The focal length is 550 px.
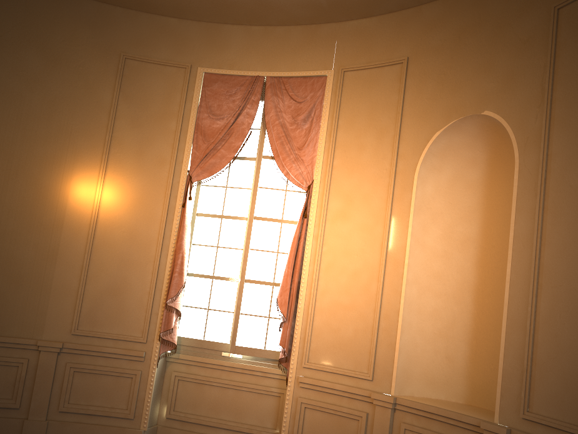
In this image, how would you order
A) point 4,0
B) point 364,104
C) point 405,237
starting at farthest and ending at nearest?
1. point 4,0
2. point 364,104
3. point 405,237

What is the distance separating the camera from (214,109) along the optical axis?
5.66 metres

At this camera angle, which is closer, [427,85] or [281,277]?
[427,85]

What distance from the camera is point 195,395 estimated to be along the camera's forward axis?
5.41m

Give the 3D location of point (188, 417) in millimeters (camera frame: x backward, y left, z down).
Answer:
(-5371, 979, 1949)

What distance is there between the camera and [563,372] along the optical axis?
3205 millimetres

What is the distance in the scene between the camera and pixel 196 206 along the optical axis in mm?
5773

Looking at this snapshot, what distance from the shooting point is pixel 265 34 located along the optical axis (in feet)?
18.8

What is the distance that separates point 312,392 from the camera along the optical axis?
4.79 m

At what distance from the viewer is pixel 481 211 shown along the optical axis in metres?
4.57

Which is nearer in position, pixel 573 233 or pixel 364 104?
pixel 573 233

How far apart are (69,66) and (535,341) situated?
16.0 ft

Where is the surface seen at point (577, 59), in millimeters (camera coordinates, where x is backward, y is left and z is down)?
(-3577, -1886, -1027)

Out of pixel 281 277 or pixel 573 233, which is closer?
pixel 573 233

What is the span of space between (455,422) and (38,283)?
12.8ft

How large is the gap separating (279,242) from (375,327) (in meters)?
1.37

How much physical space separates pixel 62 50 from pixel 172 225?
2.02 m

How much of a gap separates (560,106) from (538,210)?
0.71 meters

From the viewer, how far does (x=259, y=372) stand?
5.26 metres

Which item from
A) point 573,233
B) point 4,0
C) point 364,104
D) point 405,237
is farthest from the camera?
point 4,0

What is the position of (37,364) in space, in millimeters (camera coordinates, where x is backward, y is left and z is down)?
(-5216, 2329, 1374)

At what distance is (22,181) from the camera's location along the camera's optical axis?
17.6ft

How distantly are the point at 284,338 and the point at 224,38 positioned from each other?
10.2 ft
